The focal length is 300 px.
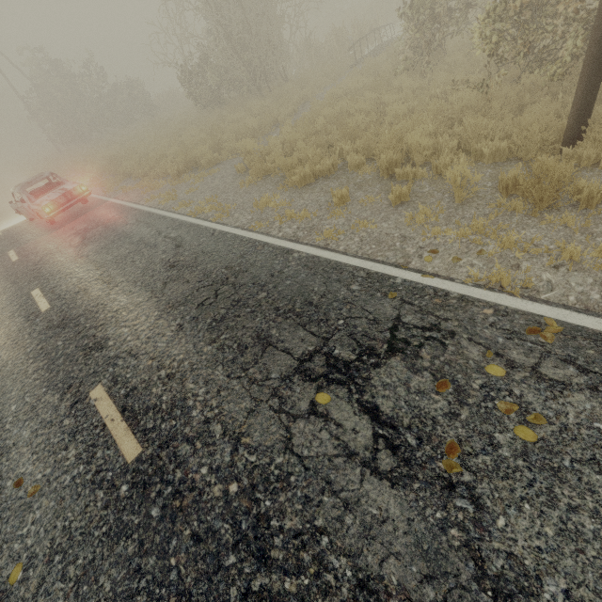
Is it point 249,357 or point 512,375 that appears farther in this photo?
point 249,357

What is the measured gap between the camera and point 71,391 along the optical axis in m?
4.23

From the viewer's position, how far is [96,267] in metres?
7.09

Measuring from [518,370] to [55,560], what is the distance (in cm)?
449

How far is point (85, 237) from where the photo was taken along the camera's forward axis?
899 centimetres

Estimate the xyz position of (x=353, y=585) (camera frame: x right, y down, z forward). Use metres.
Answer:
(0.35, 1.89, 2.00)

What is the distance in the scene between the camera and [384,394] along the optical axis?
2871mm

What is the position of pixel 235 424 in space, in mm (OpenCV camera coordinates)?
(-673, 1273, 3098)

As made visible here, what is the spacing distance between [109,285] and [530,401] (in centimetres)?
703

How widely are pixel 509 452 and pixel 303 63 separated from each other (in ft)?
84.1

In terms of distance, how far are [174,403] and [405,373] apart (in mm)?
2627

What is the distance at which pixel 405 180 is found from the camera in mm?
6070

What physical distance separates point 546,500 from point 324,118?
10.8 m

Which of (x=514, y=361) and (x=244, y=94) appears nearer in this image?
(x=514, y=361)

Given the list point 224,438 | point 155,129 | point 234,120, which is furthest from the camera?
point 155,129

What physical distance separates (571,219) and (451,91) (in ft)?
21.1

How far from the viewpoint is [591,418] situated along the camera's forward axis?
2.28 metres

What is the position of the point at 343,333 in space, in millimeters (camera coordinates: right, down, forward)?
(505, 383, 3553)

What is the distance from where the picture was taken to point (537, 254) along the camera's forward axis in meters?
3.75

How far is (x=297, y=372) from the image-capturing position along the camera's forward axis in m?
3.34

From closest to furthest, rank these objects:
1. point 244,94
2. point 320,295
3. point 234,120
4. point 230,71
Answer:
point 320,295, point 234,120, point 230,71, point 244,94

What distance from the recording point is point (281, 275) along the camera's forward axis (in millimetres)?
4766

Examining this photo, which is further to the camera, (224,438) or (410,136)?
(410,136)
